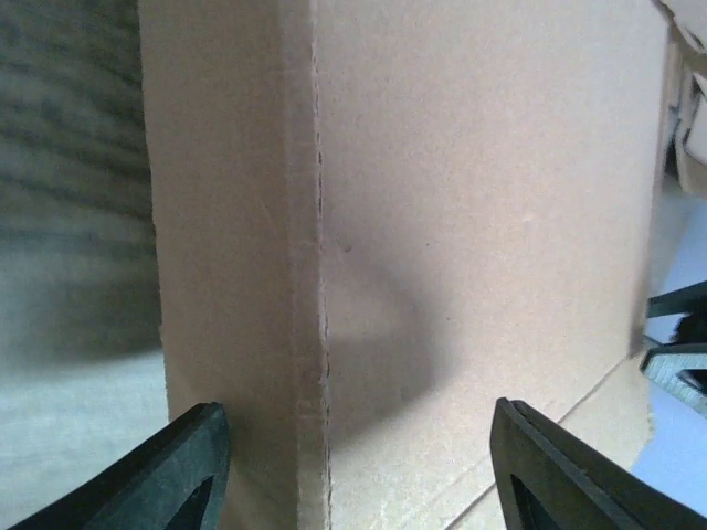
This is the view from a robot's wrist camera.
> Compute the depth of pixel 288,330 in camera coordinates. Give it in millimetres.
roughly 78 millimetres
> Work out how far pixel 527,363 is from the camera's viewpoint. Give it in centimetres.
roughly 15.8 centimetres
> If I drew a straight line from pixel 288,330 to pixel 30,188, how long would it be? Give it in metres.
roughly 0.097 metres
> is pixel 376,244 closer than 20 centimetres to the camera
yep
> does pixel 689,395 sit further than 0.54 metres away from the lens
nope
